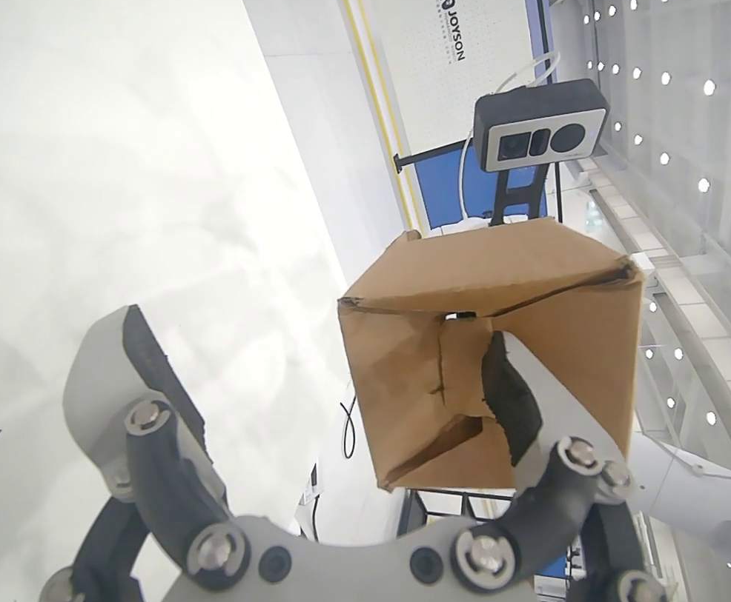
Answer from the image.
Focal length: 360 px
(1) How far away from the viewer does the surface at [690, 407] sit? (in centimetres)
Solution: About 471.6 cm
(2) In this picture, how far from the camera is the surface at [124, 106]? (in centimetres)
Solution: About 26.8 cm
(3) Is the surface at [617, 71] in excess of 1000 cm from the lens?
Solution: No
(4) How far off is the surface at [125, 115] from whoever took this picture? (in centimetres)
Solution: About 26.8 cm
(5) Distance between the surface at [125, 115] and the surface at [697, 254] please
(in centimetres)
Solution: About 728.6 cm
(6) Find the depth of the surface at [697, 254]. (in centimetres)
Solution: About 529.2 cm
